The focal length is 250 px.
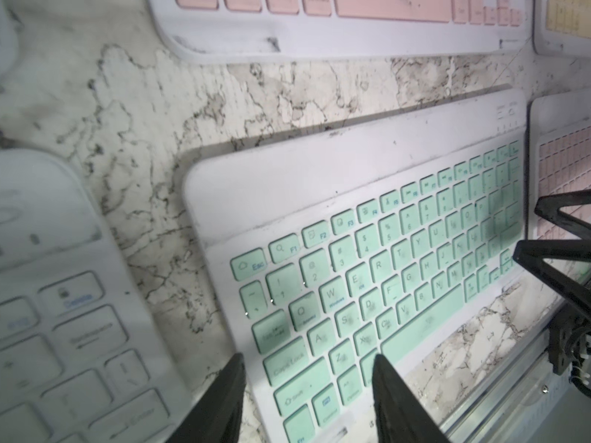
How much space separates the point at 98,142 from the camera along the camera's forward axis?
0.080 m

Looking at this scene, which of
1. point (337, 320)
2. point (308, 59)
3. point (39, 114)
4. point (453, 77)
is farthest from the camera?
point (453, 77)

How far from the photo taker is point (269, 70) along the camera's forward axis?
101 millimetres

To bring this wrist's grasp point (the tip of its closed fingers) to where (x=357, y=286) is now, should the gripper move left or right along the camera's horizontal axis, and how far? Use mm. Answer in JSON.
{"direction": "right", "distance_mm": 30}

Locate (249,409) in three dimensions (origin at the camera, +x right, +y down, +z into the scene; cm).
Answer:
(-2.1, 8.0, 11.3)

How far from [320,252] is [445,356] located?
140 millimetres

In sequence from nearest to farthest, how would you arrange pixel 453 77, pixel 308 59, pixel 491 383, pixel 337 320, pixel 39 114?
pixel 39 114, pixel 308 59, pixel 337 320, pixel 453 77, pixel 491 383

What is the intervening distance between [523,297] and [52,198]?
336 mm

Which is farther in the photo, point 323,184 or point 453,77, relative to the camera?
point 453,77

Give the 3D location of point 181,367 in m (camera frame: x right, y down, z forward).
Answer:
(-0.045, 0.054, 0.098)

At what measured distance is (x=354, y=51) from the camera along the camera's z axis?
117 millimetres

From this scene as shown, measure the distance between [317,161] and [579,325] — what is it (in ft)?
1.265

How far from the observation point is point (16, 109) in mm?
72

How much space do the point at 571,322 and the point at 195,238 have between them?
15.85 inches

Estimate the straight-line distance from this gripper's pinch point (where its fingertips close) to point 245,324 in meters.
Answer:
0.030

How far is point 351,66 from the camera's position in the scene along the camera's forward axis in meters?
0.118

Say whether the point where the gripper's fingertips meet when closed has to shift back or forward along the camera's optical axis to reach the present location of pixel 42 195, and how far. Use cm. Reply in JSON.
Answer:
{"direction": "back", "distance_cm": 2.2}

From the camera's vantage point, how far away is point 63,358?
3.20 inches

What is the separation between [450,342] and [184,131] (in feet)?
0.699

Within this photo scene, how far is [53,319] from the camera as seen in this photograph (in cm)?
7.9

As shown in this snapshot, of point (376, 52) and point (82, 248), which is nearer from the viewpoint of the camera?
point (82, 248)

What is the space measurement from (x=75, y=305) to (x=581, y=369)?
1.779 ft

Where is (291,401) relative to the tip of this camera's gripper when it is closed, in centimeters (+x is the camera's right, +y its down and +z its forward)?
(-0.5, 3.1, 2.7)

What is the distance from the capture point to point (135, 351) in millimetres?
90

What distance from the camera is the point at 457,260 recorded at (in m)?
0.173

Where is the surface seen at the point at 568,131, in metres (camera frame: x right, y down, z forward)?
(0.264, -0.082, 0.231)

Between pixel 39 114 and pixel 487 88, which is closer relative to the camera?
pixel 39 114
